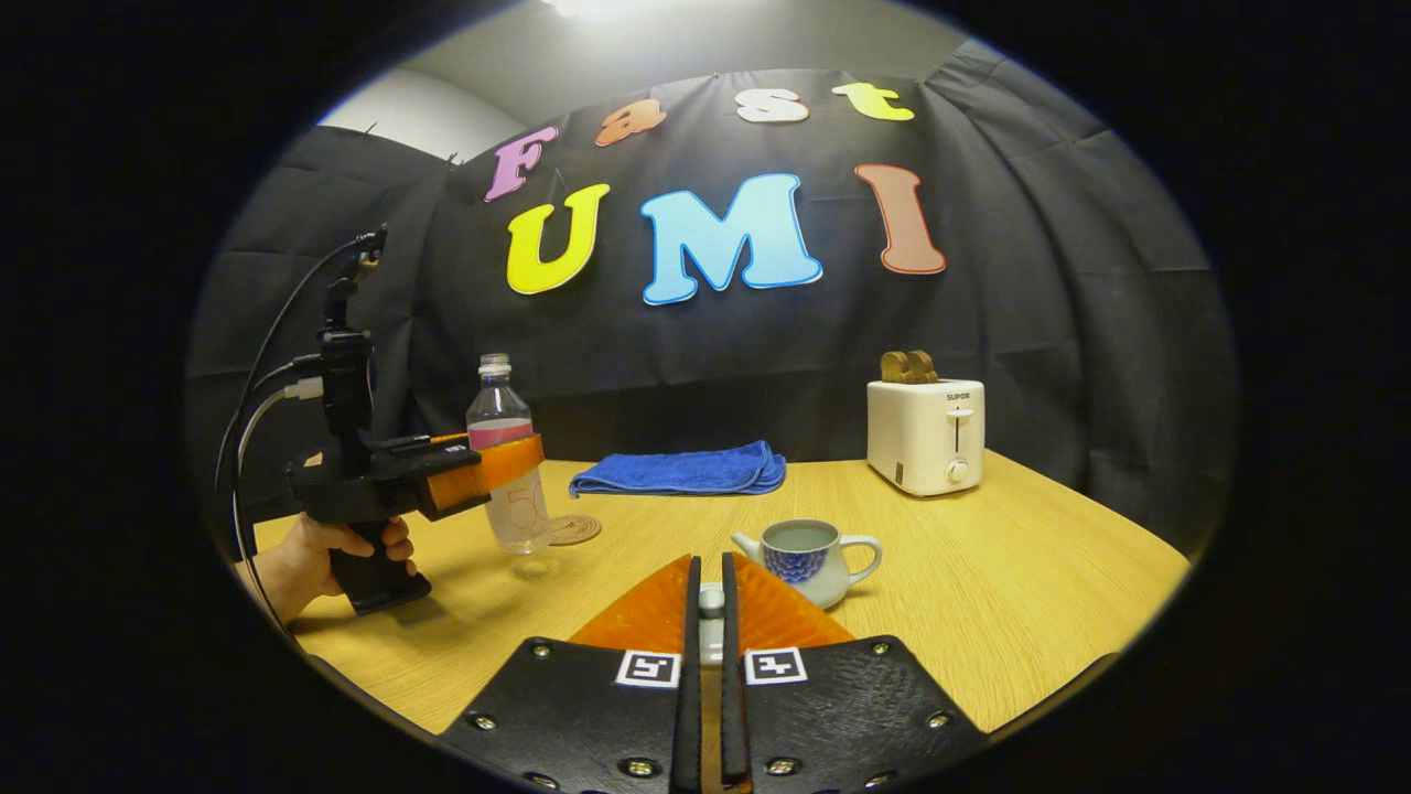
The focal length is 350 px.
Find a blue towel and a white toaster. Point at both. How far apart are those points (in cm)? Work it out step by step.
Blue towel: at (742, 470), depth ≈ 52.9 cm
White toaster: at (923, 415), depth ≈ 37.5 cm
Gap in the image plane ≈ 23.2 cm
Depth gap = 52.9 - 37.5 = 15.4 cm
Distance = √(gap in the image plane² + depth gap²) = √(23.2² + 15.4²) = 27.8 cm
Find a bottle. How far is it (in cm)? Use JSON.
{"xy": [497, 417], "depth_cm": 23.6}
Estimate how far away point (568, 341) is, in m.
0.688
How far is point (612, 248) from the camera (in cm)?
66.8
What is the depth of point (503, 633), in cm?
18.0
